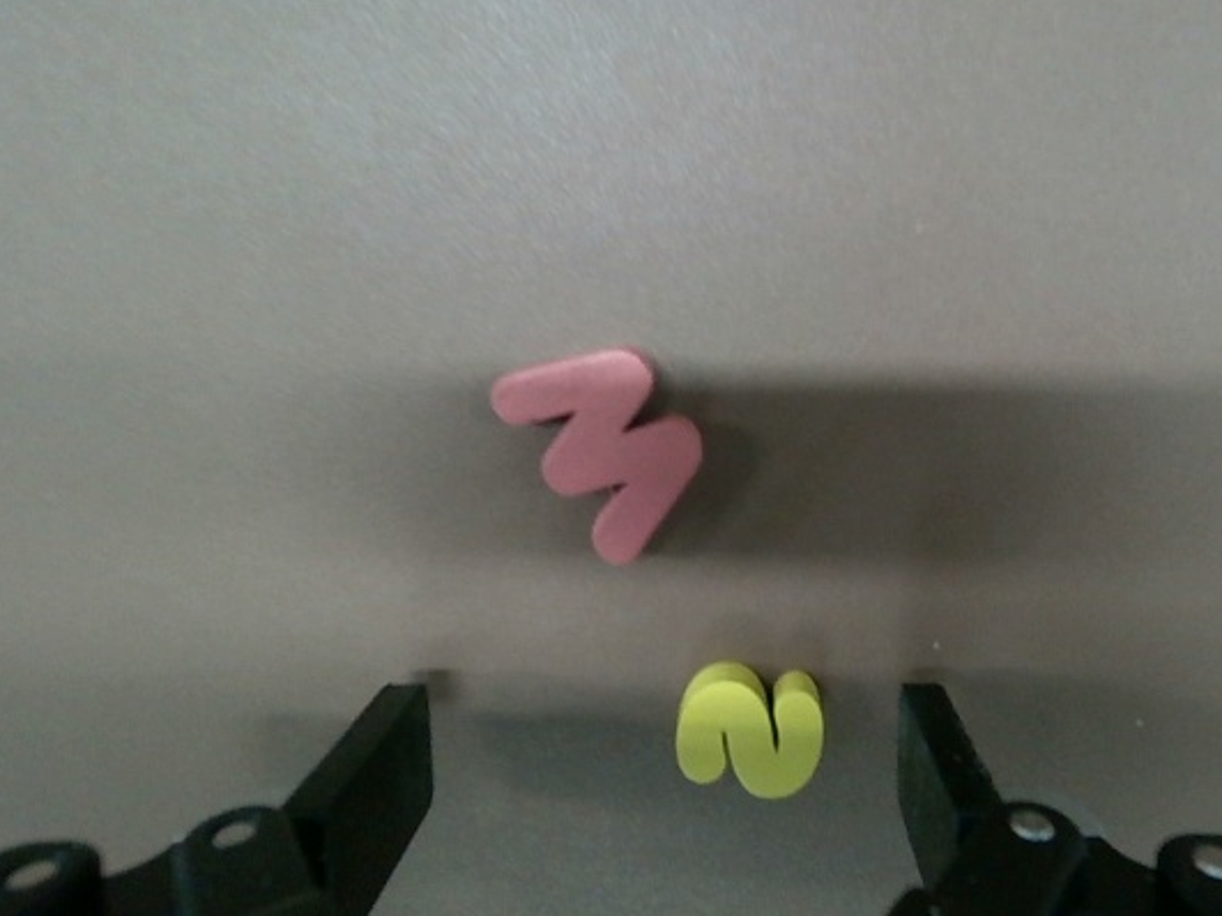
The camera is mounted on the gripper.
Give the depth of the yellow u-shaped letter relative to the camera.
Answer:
About 14.9 cm.
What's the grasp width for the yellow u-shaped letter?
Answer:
About 2.4 cm.
